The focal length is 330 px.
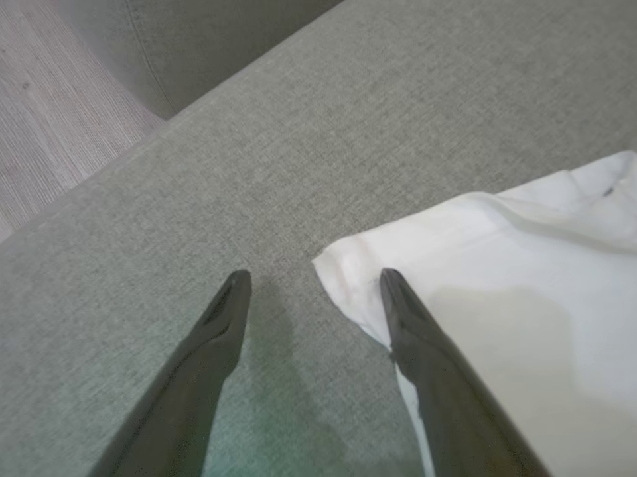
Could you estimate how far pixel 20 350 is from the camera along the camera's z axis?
0.109 meters

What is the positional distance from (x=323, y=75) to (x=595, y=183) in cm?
11.1

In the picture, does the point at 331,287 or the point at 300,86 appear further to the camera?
the point at 300,86

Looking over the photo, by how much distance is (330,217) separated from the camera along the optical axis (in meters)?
0.117

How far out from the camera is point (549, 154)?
0.399 feet

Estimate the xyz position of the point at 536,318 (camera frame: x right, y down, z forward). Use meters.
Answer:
(0.073, 0.027, 0.107)

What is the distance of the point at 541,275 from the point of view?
0.110 metres

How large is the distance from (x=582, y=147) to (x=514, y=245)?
4.9 cm

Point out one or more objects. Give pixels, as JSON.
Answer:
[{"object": "white sleeve", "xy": [553, 318]}]

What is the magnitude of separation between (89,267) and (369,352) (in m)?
0.106

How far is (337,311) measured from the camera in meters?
0.109

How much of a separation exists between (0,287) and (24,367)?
3.5 centimetres

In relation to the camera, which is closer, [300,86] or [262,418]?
[262,418]

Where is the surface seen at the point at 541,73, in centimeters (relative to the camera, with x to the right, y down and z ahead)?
(8.9, -6.6, 12.9)

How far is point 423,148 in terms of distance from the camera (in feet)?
0.402

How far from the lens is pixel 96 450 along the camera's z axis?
0.100 meters

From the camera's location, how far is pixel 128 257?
0.118 metres
